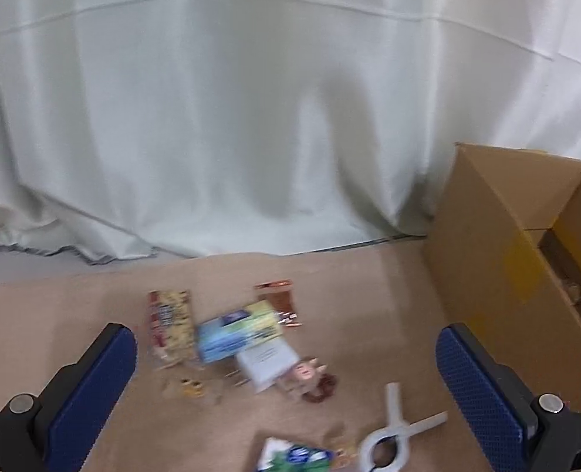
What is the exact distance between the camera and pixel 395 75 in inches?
12.31

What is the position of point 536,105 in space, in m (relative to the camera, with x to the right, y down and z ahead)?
(0.290, -0.150, 0.331)

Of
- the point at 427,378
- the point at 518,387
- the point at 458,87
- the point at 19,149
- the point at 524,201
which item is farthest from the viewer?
the point at 524,201

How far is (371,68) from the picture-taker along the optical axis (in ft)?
0.969

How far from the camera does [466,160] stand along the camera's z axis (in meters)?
0.328

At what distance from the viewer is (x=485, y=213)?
301mm

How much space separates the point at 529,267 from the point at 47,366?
1.472 ft

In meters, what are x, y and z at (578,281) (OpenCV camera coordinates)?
(0.400, 0.067, 0.380)

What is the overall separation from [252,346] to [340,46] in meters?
0.272

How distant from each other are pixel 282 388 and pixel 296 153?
24.8 centimetres

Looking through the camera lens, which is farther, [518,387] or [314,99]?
[314,99]

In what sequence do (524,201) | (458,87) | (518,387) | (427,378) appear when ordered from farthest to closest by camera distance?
1. (524,201)
2. (458,87)
3. (427,378)
4. (518,387)

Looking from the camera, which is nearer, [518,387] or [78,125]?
[518,387]

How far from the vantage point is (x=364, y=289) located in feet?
1.327

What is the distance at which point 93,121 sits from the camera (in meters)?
0.298

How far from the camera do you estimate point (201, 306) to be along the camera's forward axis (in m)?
0.373

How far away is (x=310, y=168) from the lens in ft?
1.369

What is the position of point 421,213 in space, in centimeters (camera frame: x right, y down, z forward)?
(18.6, -3.1, 49.0)

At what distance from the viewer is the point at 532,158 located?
0.358 metres

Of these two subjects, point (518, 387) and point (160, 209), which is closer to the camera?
point (518, 387)

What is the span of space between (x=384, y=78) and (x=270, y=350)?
27.2 centimetres

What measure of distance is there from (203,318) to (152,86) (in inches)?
9.46

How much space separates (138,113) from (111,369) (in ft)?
0.984
